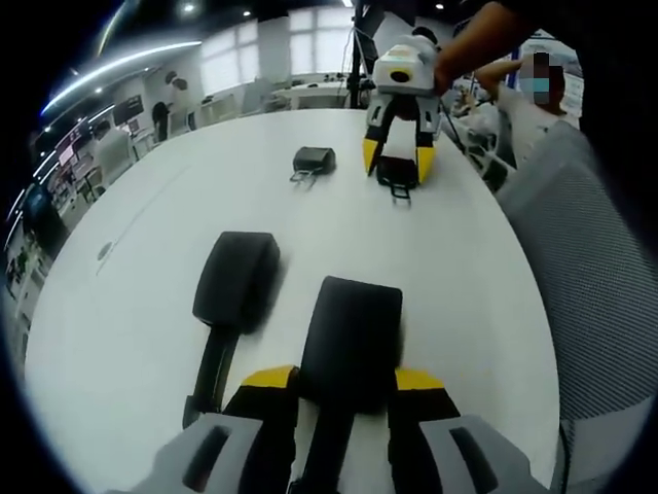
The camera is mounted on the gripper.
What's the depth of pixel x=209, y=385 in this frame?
0.109 m
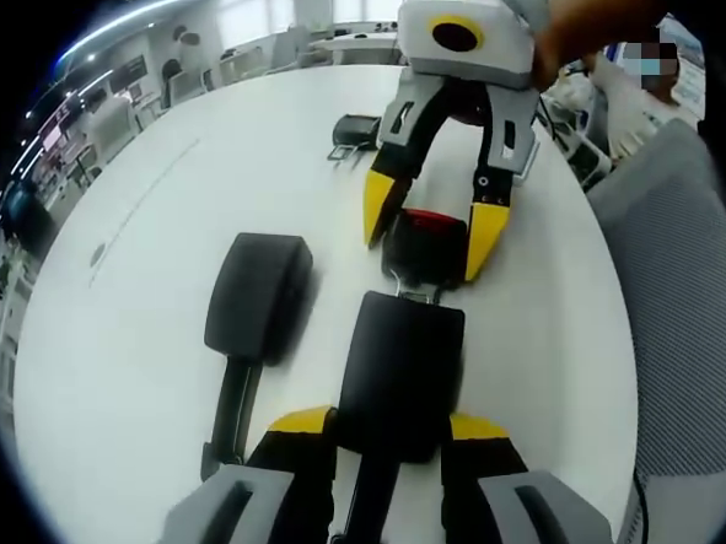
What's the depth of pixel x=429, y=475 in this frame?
0.096 m
